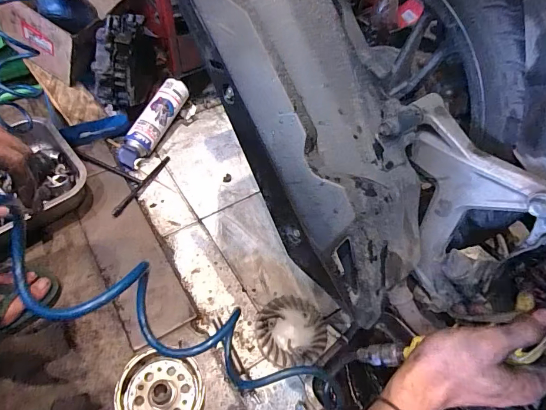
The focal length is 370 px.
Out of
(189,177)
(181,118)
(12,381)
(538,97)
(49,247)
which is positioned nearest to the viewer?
(538,97)

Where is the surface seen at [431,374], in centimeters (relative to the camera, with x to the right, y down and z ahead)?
(13.5, 14.5, 32.3)

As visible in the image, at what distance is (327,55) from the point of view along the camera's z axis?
383mm

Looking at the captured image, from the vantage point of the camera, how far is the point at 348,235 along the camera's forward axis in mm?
356

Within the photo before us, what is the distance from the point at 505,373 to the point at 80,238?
683 millimetres

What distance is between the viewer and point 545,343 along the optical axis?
0.314m

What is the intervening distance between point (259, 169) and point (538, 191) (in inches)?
9.91

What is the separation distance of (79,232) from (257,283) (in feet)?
1.189

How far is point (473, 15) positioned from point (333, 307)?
1.614 ft

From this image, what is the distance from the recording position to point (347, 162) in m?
0.381

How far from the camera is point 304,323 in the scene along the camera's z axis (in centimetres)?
63.4

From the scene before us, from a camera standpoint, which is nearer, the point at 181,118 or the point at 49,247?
the point at 49,247

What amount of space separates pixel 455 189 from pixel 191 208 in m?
0.522

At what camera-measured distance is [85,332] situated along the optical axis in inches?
23.11

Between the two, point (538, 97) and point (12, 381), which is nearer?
point (538, 97)

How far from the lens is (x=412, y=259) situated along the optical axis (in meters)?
0.436

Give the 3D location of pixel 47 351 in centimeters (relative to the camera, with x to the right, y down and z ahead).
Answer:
(-36.3, 23.5, 56.5)

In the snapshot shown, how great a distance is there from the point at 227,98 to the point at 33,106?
0.733 meters

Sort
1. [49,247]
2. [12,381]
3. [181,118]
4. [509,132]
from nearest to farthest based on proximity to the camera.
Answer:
1. [509,132]
2. [12,381]
3. [49,247]
4. [181,118]

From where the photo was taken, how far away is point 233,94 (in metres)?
0.387

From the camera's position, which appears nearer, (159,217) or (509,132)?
(509,132)

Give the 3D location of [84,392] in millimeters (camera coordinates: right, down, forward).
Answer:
(-287, 285, 537)

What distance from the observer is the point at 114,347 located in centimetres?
57.9
